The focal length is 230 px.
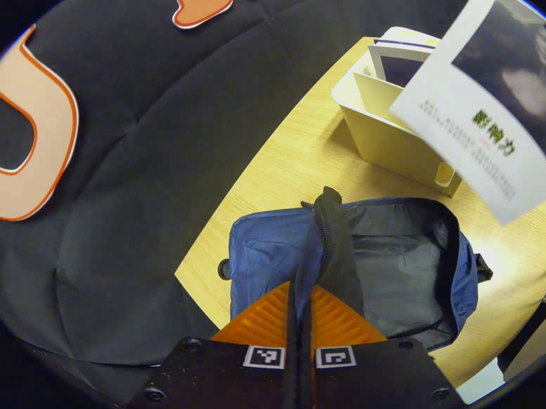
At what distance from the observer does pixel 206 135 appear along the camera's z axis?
1.371 ft

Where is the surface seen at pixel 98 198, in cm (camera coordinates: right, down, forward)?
(-30.0, -0.8, 29.7)

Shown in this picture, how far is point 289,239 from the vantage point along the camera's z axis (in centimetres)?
35.0

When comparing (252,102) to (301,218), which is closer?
(301,218)

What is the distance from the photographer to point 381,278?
294mm

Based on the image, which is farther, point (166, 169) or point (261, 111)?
point (261, 111)

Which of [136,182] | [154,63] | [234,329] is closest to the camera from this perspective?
[234,329]

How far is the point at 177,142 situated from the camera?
37.3 centimetres

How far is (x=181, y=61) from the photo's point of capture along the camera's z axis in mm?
269

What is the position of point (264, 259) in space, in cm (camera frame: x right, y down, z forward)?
(-1.5, 10.2, 35.3)

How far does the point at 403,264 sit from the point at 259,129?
46.6 cm

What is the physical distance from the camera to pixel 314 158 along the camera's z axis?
504mm

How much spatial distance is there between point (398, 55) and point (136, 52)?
39.3cm

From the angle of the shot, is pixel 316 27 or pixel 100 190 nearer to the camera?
pixel 100 190

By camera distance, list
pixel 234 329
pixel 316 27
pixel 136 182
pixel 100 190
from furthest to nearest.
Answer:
pixel 316 27, pixel 136 182, pixel 100 190, pixel 234 329

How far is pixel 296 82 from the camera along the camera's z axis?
0.53 meters

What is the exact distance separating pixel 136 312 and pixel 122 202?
324 millimetres

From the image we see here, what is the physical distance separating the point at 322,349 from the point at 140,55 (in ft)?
1.31

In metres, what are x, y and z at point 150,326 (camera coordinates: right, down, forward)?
(-0.326, 0.363, 0.440)

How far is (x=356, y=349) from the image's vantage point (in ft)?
0.21

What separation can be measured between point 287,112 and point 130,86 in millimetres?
439

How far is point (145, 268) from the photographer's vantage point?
456 millimetres

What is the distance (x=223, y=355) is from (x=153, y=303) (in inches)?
21.74
